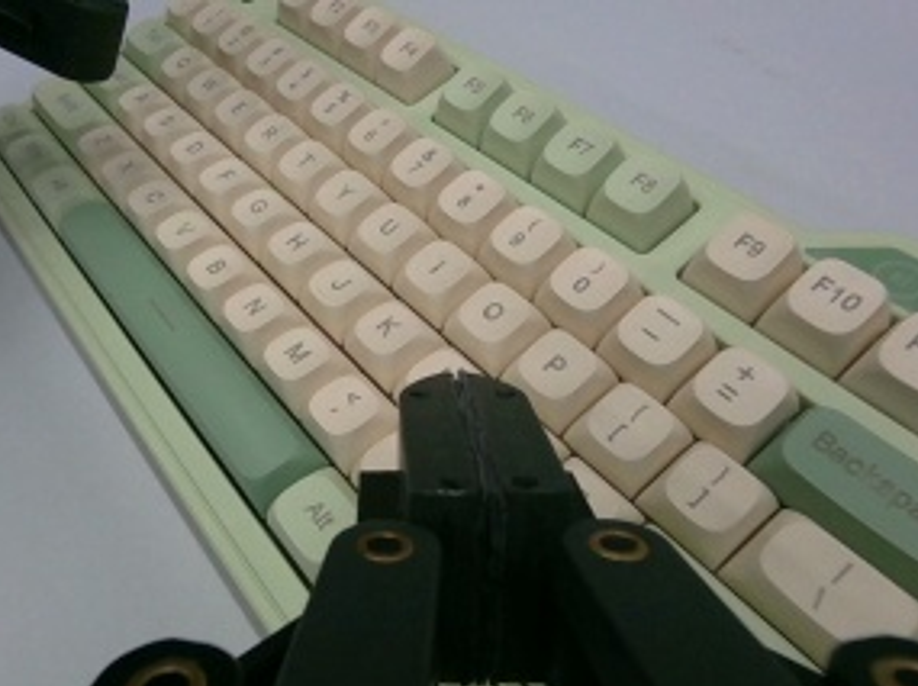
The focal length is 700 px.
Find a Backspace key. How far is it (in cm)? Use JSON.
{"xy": [880, 484], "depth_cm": 11.6}
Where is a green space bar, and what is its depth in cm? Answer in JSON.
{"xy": [156, 317], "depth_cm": 17.3}
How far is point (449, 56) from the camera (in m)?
0.21
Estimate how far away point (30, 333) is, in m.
0.22
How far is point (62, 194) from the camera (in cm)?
20.7
